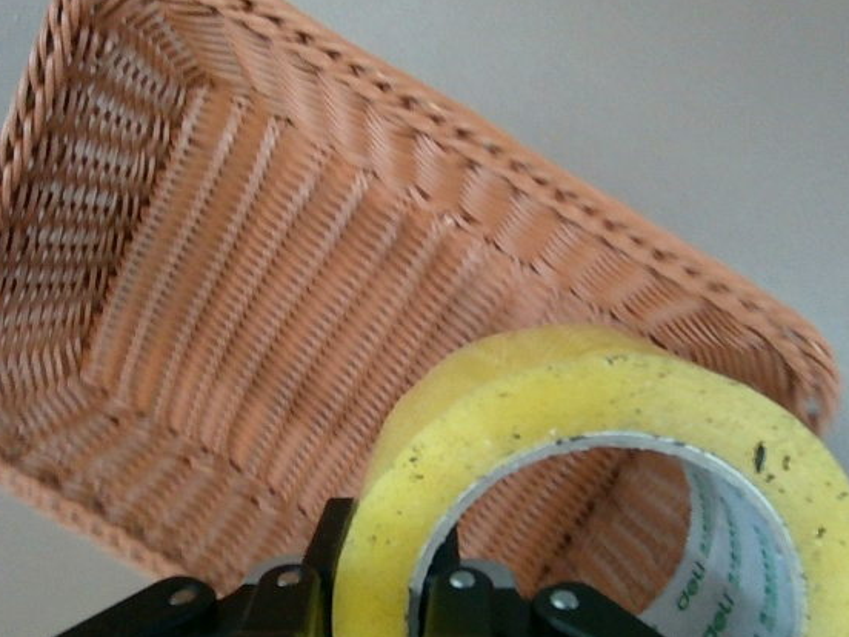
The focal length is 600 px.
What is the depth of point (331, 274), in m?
0.298
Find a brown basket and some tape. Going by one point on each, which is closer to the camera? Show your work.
Brown basket: at (234, 231), depth ≈ 29.8 cm
Tape: at (771, 597), depth ≈ 12.3 cm
Depths: 12.3 < 29.8
Answer: tape
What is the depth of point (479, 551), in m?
0.314
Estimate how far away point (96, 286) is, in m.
0.309
